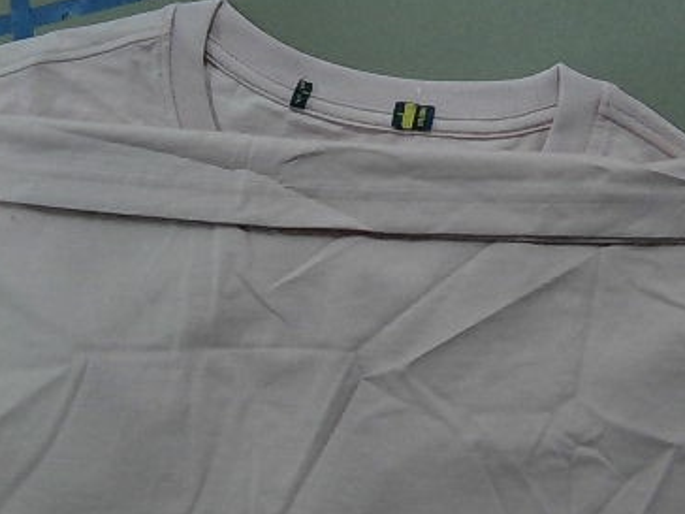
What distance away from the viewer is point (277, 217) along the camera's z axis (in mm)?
369

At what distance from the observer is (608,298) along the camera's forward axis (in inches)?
13.02

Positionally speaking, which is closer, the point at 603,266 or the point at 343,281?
the point at 603,266

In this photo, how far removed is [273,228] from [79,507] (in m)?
0.141

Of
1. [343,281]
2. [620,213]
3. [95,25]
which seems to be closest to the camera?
[620,213]

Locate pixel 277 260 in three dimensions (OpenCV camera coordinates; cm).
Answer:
(-2.7, 0.1, 36.8)

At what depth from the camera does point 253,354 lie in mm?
364

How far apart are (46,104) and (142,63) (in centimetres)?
4.9

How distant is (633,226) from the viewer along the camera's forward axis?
328mm

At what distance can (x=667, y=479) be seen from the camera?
31.8cm

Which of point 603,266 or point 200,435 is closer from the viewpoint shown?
point 603,266

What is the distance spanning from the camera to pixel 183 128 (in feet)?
1.259

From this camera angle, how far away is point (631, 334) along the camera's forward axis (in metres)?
0.326

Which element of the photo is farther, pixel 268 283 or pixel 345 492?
pixel 268 283

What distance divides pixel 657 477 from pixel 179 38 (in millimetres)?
268

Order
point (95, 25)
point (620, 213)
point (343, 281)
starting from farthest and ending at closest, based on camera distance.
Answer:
point (95, 25) → point (343, 281) → point (620, 213)

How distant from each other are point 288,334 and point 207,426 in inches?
2.00

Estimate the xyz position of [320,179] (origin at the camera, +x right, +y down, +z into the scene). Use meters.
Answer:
(-0.009, -0.032, 0.364)

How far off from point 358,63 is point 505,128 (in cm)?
7.0

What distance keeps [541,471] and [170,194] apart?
0.191 meters

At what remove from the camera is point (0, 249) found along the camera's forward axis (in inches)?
15.63

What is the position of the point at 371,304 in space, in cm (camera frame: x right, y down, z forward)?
(1.2, 1.9, 35.4)

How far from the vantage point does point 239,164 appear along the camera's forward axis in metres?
0.373
